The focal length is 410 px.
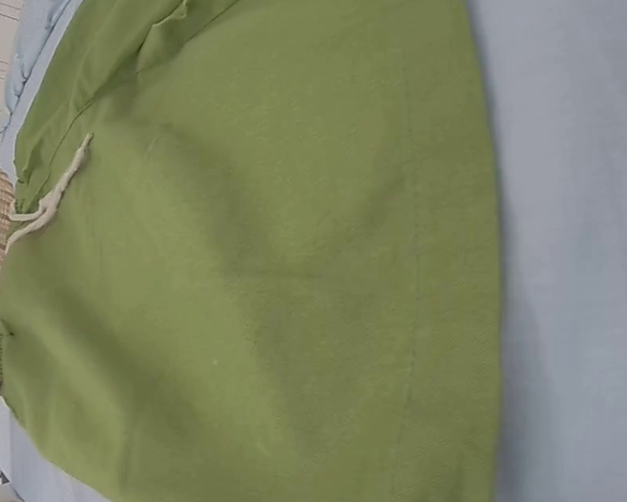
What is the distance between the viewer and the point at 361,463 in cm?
9.6

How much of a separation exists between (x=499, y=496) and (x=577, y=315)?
0.145ft

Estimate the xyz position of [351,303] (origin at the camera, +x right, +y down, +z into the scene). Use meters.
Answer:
(0.010, 0.014, 0.109)

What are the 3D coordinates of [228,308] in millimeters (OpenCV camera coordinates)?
(-29, 19, 137)

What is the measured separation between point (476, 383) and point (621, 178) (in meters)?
0.056

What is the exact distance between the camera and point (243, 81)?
16.7 centimetres

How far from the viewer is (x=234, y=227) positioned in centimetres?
14.6

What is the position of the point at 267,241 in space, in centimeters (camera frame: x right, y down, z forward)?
(-1.5, -0.3, 13.5)

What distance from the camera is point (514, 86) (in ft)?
0.324

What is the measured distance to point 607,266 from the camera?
0.248 feet

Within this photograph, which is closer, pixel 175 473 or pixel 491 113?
pixel 491 113

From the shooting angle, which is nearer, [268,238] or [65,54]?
[268,238]

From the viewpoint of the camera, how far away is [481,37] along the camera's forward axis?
10.8 cm

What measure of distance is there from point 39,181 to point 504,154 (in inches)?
15.52

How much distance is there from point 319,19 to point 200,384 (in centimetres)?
13.9

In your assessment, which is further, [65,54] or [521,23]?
[65,54]

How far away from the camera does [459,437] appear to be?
0.084 m

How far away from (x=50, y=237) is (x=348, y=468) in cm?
30.4

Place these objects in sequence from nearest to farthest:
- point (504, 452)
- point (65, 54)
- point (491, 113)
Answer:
point (504, 452)
point (491, 113)
point (65, 54)

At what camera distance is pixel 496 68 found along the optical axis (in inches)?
4.06

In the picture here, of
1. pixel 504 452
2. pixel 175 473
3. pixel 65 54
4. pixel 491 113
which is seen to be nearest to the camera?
pixel 504 452

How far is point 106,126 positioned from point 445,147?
0.688ft

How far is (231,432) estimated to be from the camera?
0.417ft
